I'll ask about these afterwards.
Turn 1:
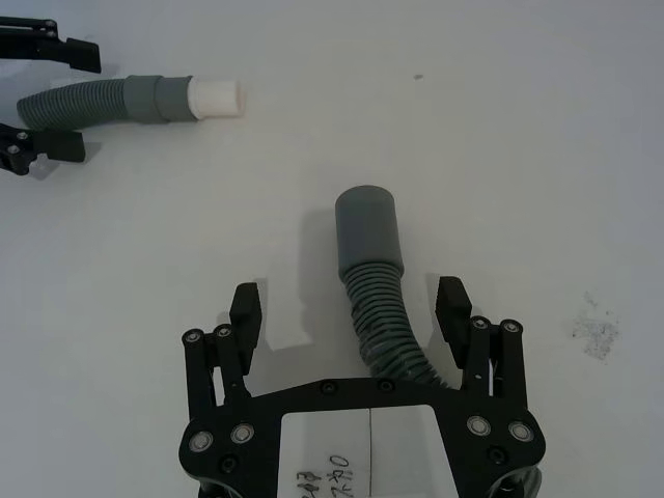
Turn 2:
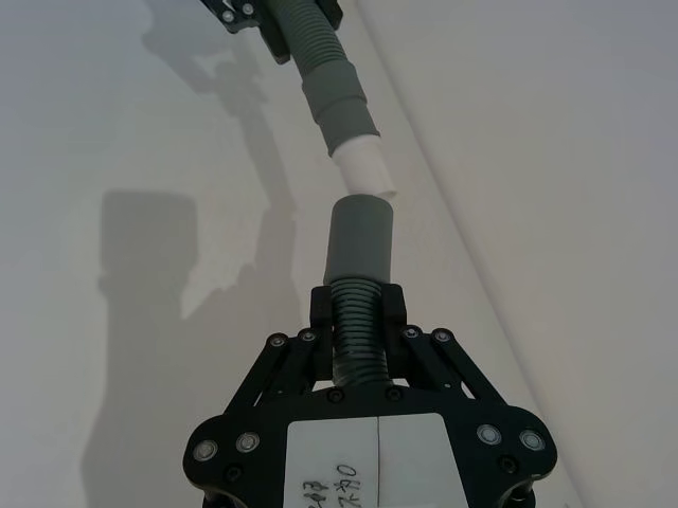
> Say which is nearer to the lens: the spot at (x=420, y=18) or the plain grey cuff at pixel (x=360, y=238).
plain grey cuff at pixel (x=360, y=238)
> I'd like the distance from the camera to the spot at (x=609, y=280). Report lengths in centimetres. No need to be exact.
40
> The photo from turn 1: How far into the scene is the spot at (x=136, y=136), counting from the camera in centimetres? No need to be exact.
24
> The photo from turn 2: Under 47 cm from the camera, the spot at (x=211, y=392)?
Yes.
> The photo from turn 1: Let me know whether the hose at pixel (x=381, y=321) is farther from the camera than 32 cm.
No.
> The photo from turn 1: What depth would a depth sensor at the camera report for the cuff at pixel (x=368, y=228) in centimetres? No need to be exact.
16
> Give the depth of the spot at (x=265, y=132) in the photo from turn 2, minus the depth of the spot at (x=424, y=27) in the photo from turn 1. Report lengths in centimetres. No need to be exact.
6
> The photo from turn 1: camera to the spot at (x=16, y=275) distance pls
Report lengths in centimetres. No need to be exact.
20
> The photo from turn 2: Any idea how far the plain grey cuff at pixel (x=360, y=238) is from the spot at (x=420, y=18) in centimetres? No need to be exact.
41
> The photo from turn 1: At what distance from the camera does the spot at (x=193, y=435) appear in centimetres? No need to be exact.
11
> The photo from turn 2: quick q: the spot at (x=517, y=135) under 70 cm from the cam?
Yes.
